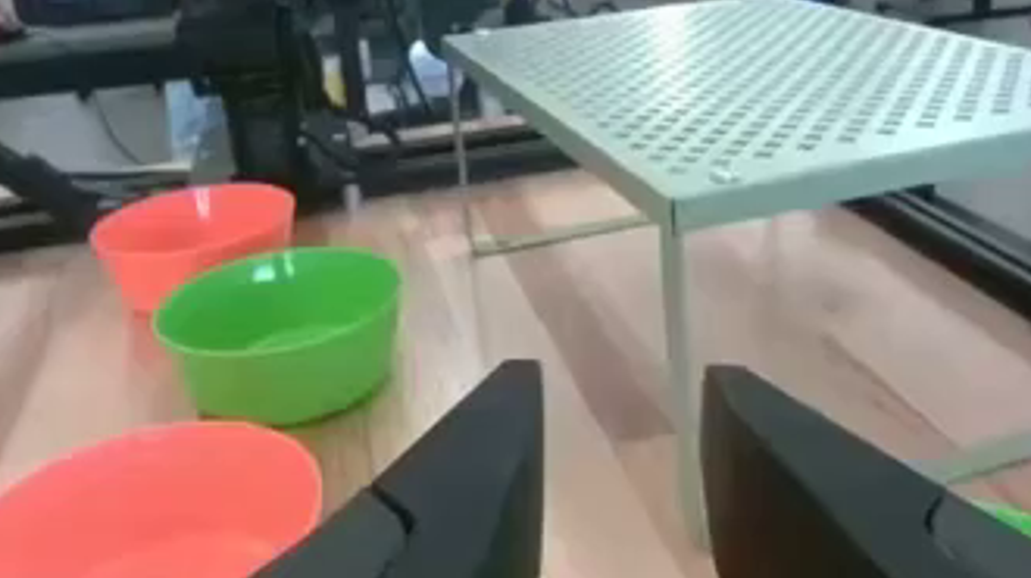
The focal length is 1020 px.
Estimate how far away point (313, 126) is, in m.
0.742
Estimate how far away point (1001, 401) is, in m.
0.425
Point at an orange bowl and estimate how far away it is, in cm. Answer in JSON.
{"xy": [151, 257], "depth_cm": 54.4}
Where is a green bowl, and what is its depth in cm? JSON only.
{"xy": [288, 295], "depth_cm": 53.3}
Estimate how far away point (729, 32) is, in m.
0.524
